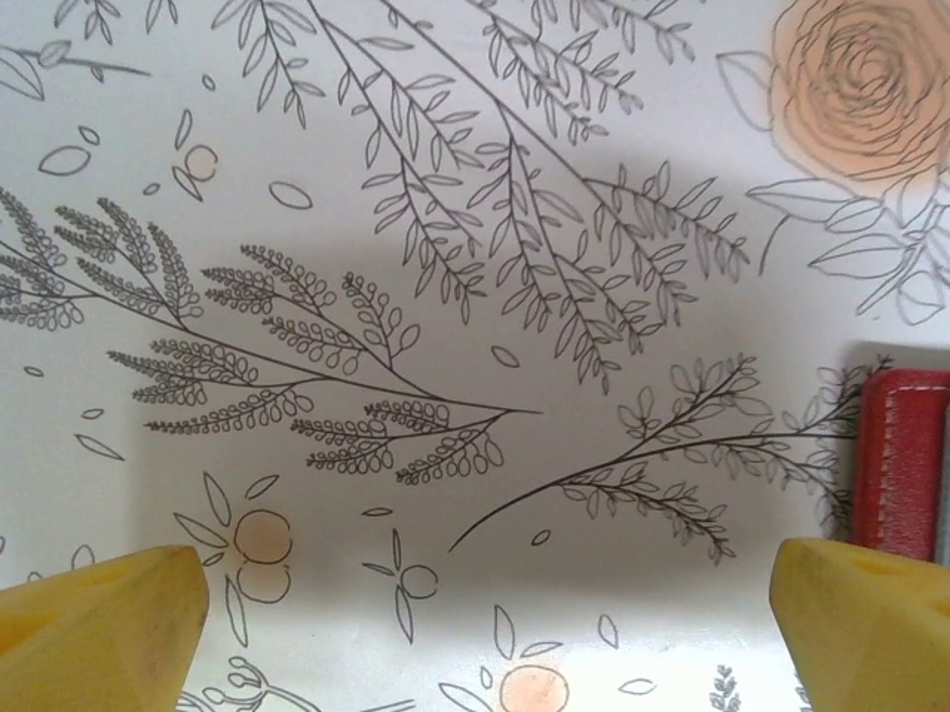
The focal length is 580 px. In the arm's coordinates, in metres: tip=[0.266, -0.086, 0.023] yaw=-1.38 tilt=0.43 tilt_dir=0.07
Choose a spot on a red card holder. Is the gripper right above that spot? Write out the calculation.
Red card holder: at (906, 401)
Spot straight below the gripper: (486, 542)
Error right in the image ≈ 0.076 m
Error up in the image ≈ 0.025 m
Image right, in the arm's axes = (cos(yaw), sin(yaw)) = (cos(-1.38), sin(-1.38)) = (0.190, -0.982)
Image up, in the arm's axes = (-sin(yaw), cos(yaw)) = (0.982, 0.190)
Move = error right × image right + error up × image up = 0.076 × (0.190, -0.982) + 0.025 × (0.982, 0.190) = (0.039, -0.070) m
Goal = tip + move = (0.266, -0.086) + (0.039, -0.070) = (0.305, -0.156) m
Length of the move = √(0.039² + (-0.070)²) = 0.080 m
Lined up (within 0.02 m)? 0.080 ≥ 0.02, so no
